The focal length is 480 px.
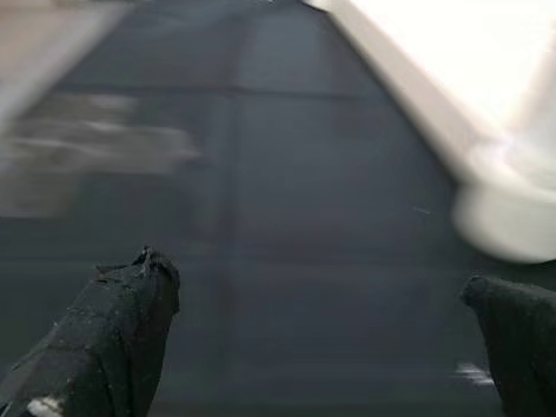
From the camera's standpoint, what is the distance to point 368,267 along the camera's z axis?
0.250 m

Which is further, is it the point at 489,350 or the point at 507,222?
the point at 507,222

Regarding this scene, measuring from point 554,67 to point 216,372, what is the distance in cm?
22.1

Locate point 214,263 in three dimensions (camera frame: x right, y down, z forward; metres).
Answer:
(-0.033, 0.029, 0.249)

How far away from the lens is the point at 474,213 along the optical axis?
27.8 centimetres

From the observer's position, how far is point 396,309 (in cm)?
22.8

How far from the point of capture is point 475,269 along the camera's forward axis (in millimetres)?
251

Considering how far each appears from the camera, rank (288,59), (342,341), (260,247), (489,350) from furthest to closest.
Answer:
(288,59)
(260,247)
(342,341)
(489,350)

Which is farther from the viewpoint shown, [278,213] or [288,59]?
[288,59]

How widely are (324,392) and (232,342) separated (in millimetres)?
46

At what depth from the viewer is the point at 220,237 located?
266 mm

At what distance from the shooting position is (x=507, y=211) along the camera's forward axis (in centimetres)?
25.6

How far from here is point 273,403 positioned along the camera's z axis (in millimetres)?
188

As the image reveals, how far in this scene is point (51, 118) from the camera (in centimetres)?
36.9

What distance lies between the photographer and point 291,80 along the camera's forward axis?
1.474 ft

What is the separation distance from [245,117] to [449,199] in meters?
0.173

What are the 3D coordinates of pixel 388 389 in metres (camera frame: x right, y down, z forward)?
(0.045, 0.075, 0.193)

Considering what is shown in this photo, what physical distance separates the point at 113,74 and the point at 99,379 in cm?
42.2

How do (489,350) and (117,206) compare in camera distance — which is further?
(117,206)

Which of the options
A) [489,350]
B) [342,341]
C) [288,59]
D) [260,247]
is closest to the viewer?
[489,350]

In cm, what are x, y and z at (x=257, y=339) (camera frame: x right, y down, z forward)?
(-0.9, 5.8, 21.1)

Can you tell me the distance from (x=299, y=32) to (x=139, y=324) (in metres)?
0.542

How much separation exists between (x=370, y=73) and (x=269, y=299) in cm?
31.8
